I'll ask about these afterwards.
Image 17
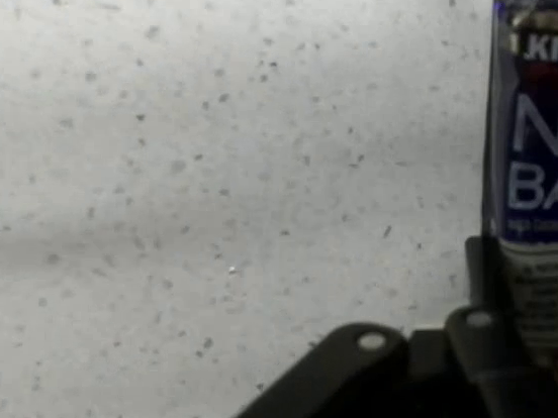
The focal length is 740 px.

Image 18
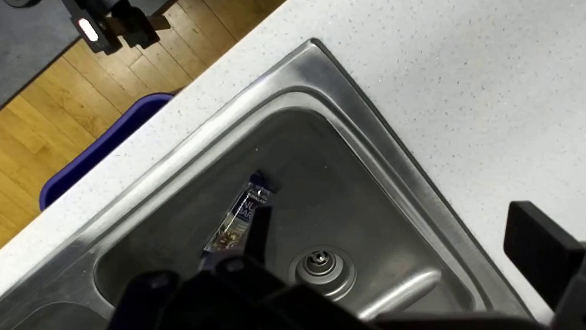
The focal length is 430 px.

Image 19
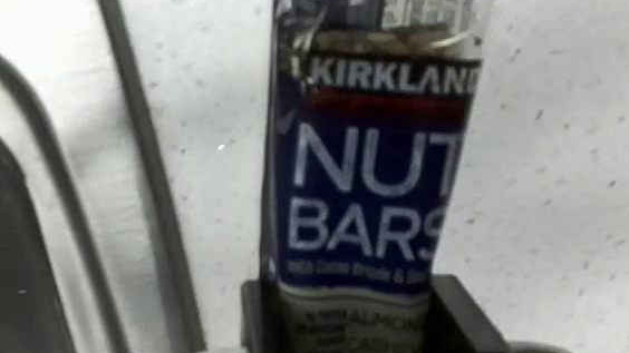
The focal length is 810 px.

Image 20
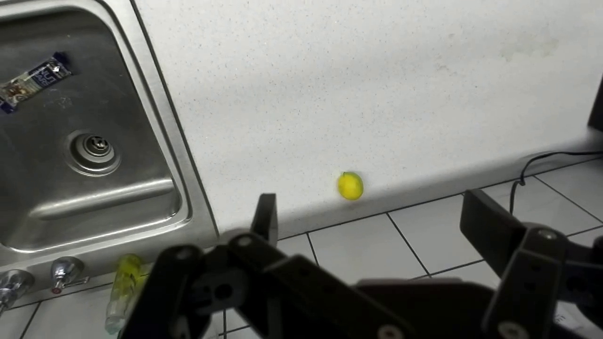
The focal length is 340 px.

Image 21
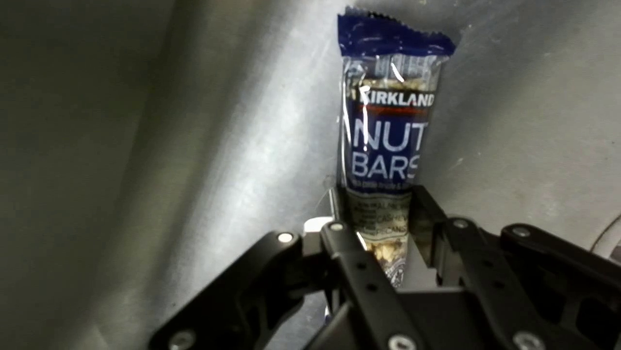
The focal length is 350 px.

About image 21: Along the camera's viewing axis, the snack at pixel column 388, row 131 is 5.5in out.
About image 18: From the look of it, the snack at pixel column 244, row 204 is 24.8in from the camera.
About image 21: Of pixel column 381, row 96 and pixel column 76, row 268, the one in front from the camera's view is pixel column 381, row 96.
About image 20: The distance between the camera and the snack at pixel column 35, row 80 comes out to 25.6in.
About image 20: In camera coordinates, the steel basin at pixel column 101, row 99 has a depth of 27.6in.
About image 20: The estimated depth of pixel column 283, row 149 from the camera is 27.6in.
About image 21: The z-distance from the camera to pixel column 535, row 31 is 5.7in.
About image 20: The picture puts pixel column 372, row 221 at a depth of 32.5in.
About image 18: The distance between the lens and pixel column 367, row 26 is 17.4in.
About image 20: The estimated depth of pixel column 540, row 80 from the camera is 29.8in.
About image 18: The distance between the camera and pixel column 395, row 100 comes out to 18.6in.
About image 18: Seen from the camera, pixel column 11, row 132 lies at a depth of 52.4in.
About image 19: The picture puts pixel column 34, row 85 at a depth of 10.5in.
